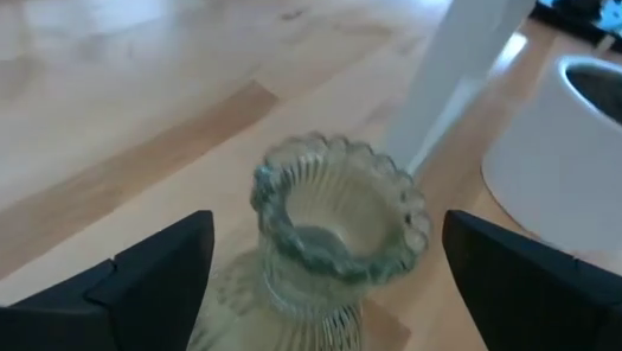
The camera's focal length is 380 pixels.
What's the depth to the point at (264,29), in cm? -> 34.2 centimeters.
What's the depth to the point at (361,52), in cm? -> 37.1 centimeters.
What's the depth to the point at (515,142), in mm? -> 238 millimeters.
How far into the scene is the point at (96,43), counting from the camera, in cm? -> 25.2 centimeters.
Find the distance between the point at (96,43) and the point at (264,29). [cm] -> 14.5 centimeters.
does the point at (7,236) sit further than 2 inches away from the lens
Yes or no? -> Yes.
